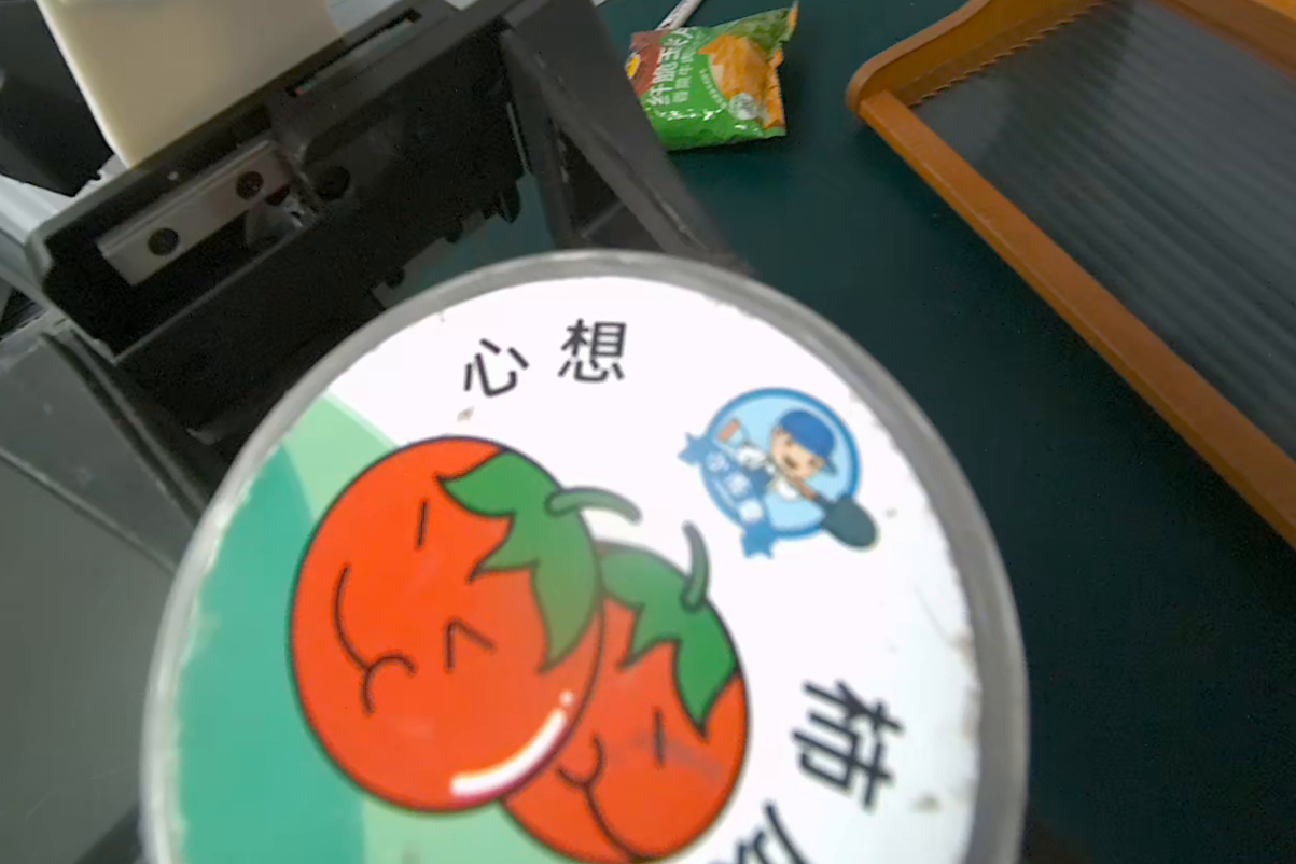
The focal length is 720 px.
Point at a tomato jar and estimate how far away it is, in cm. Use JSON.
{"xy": [587, 699], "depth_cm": 6.1}
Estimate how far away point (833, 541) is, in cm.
6.6
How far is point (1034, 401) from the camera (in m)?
0.350
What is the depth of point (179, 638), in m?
0.067
